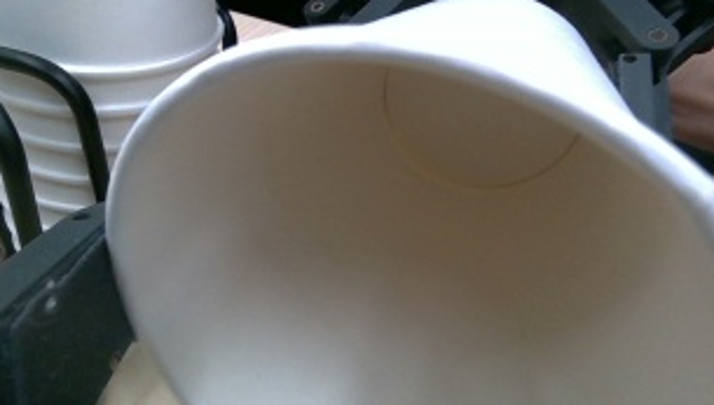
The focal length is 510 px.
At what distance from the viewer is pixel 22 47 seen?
14.5 centimetres

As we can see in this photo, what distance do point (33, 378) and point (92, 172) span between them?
0.127 meters

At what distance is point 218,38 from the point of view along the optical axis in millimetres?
188

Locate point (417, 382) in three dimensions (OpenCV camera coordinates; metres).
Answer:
(0.010, 0.030, 0.087)

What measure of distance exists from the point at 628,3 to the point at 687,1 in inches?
0.68

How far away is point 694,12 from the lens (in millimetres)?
144

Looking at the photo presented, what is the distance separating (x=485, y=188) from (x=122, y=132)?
0.393 ft

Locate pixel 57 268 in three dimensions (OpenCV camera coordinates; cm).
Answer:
(-3.5, 0.8, 5.8)

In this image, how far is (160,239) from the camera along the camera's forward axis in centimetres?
6.8

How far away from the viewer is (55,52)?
5.74 inches

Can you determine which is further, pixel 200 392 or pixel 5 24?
pixel 5 24

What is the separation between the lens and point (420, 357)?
8.9 cm

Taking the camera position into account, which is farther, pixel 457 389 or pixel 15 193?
pixel 15 193

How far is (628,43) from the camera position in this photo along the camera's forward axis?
139 mm

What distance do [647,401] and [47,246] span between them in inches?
2.99

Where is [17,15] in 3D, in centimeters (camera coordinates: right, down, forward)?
(-9.9, -5.5, 14.0)

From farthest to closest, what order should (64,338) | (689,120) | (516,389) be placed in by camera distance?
(689,120)
(516,389)
(64,338)

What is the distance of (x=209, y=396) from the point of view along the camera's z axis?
0.076m

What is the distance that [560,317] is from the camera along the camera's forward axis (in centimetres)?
8.1

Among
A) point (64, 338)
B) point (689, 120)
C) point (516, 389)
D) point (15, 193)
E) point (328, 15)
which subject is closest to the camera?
point (64, 338)

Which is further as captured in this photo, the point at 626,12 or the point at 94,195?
the point at 94,195

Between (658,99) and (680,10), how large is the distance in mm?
39
